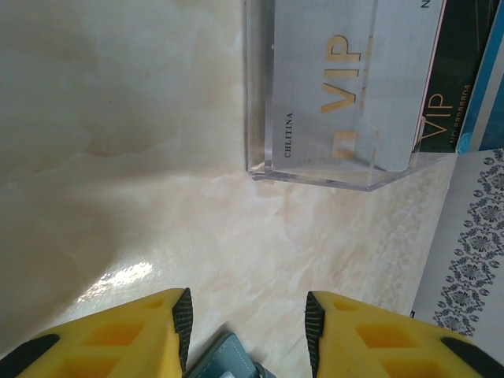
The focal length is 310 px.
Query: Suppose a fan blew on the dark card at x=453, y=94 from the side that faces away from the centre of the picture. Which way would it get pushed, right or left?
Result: Left
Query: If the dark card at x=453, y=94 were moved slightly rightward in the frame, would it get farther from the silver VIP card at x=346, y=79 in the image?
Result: Yes
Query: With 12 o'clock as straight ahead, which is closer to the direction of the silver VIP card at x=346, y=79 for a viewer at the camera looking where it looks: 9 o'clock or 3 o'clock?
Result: 3 o'clock
